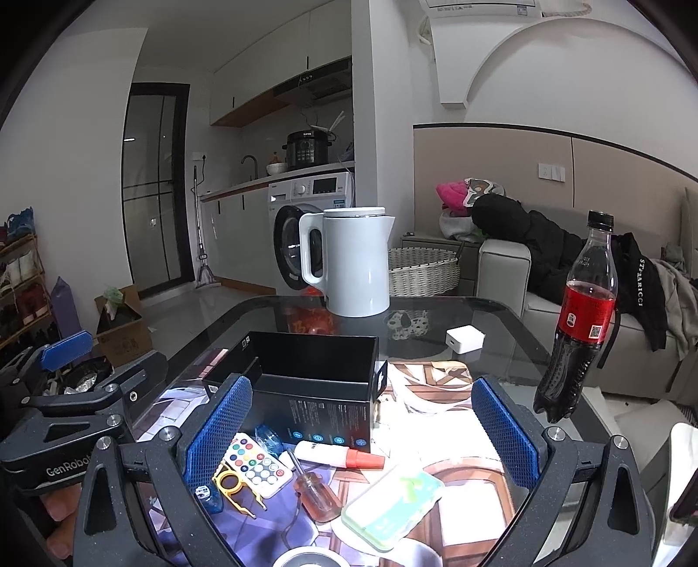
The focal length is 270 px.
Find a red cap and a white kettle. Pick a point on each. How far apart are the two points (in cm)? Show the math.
Red cap: at (357, 459), depth ≈ 21.5 cm
White kettle: at (354, 286), depth ≈ 54.6 cm
Difference across the image ≈ 17.6 cm
Depth difference = 54.6 − 21.5 = 33.1 cm
Total distance = √(difference across the image² + depth difference²) = √(17.6² + 33.1²) = 37.5 cm
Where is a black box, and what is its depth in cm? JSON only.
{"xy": [316, 386], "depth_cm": 33.4}
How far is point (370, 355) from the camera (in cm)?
32.0
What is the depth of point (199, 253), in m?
2.243
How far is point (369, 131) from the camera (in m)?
1.111
